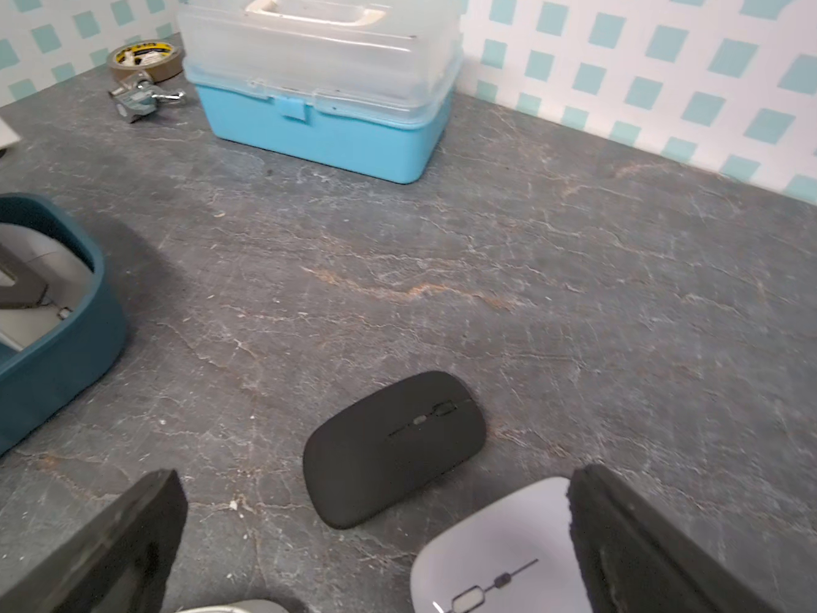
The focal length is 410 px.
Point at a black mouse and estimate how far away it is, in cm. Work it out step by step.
Pixel: (411, 431)
Endpoints: (309, 491), (471, 397)
Size in the image = sqrt((471 - 309)^2 + (491 - 397)^2) = 187 px
Actual size ≈ 10.8 cm
Depth = focal length * actual size / size in the image = 410 * 10.8 / 187 = 23.7 cm
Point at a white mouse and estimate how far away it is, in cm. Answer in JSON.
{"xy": [496, 584], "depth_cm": 19.2}
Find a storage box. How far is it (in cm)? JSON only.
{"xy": [321, 63], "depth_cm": 36.2}
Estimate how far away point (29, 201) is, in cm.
30.6
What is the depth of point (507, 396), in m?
0.28
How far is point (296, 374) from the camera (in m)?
0.29
